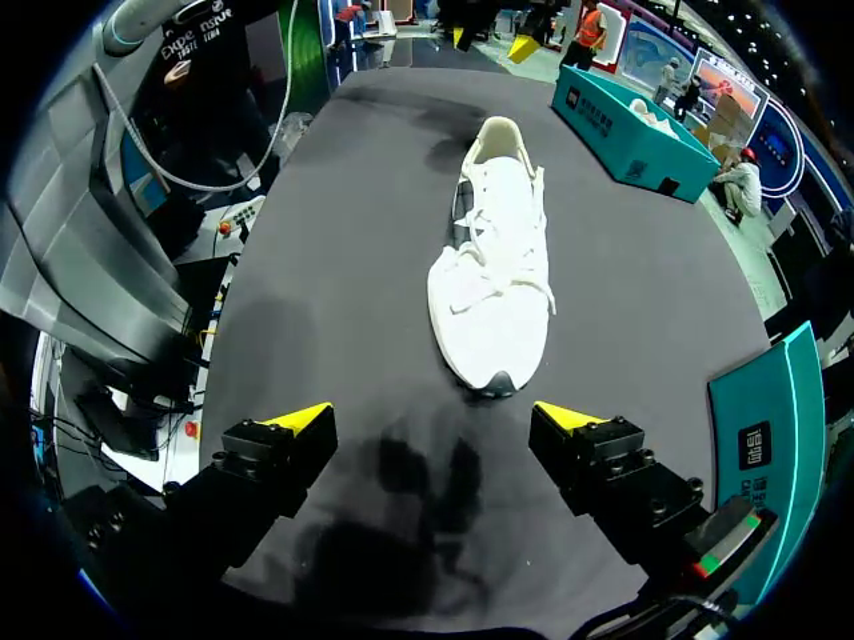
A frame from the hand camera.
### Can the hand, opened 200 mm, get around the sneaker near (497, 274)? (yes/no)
yes

